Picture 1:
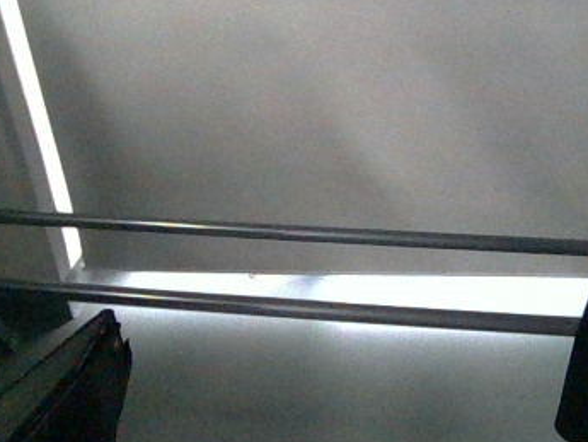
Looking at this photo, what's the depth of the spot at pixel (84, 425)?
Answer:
92 millimeters.
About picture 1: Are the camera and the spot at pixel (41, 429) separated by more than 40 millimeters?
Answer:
Yep.
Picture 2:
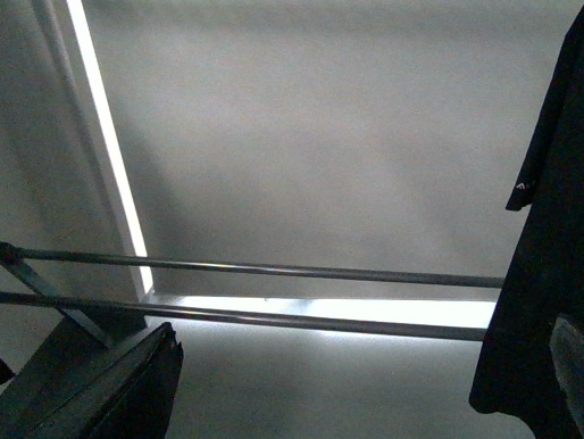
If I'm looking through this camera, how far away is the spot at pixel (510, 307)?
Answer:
690 millimeters.
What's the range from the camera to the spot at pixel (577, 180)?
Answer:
566 millimeters.
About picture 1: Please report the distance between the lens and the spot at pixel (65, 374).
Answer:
88 millimeters.
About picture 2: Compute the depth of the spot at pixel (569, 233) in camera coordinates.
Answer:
591 millimeters.
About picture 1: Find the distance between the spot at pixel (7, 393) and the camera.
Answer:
78 millimeters.
